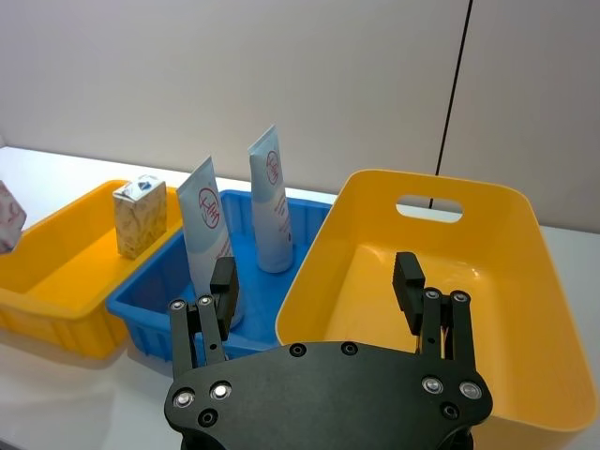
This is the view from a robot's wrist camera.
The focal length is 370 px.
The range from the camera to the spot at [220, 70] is 22 in.
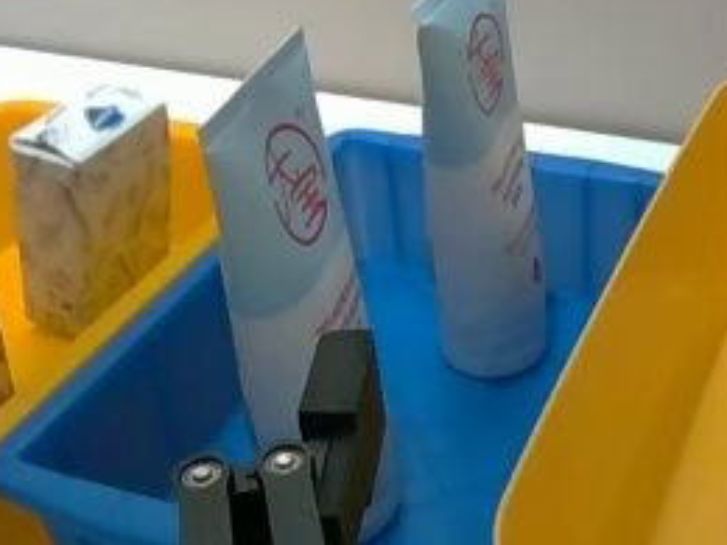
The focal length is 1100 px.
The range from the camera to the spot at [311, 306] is 13 in.
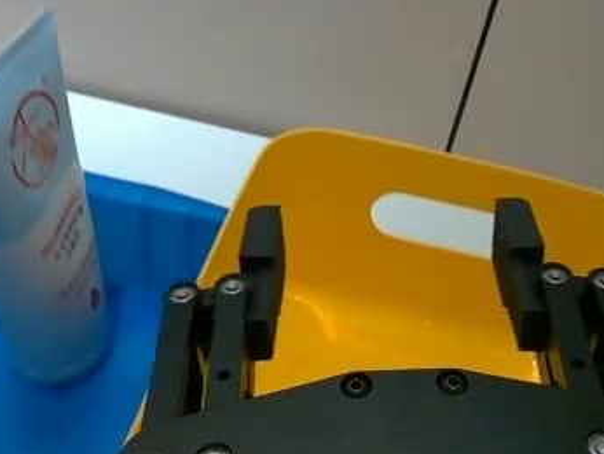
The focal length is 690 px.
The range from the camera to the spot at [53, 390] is 13 in.
